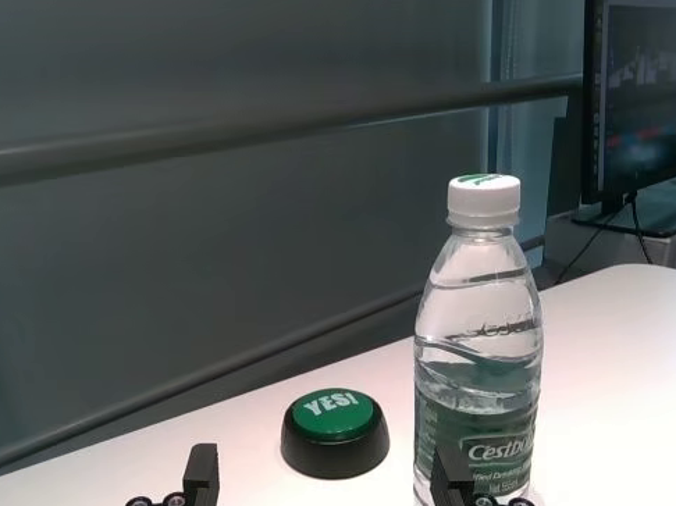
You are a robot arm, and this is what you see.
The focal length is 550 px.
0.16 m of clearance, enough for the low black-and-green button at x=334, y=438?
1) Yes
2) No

1)

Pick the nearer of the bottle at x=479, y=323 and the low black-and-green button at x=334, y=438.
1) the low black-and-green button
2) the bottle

2)

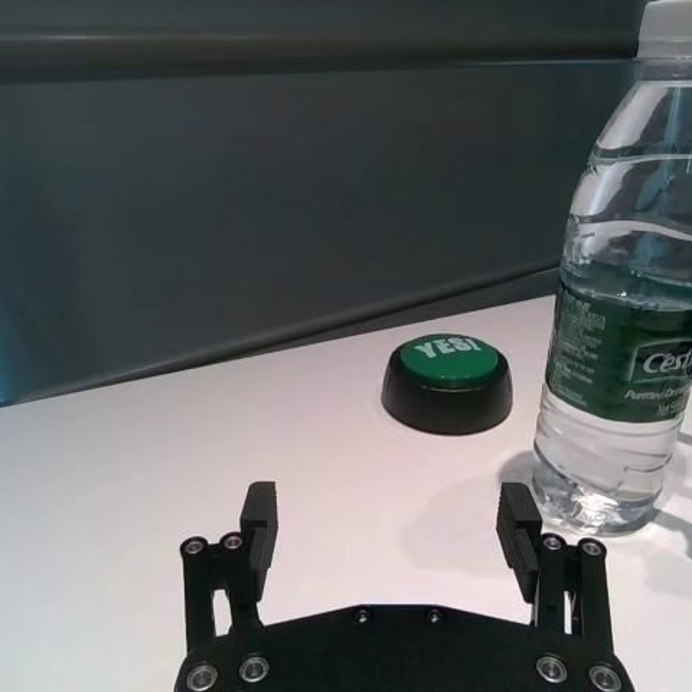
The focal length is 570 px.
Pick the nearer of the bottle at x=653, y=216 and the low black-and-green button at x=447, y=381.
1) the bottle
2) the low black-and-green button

1)

